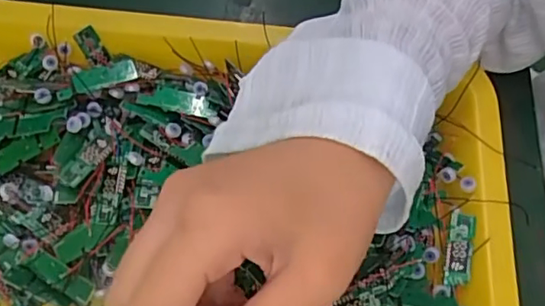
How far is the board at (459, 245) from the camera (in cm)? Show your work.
Edges: (462, 212), (452, 288)
Real size ≈ 3.8 cm
Apparent size = √((462 - 452)² + (288 - 212)²) = 77 px
Focal length ≈ 570 px
Distance = focal length × real size / apparent size = 570 × 3.8 / 77 = 28.1 cm
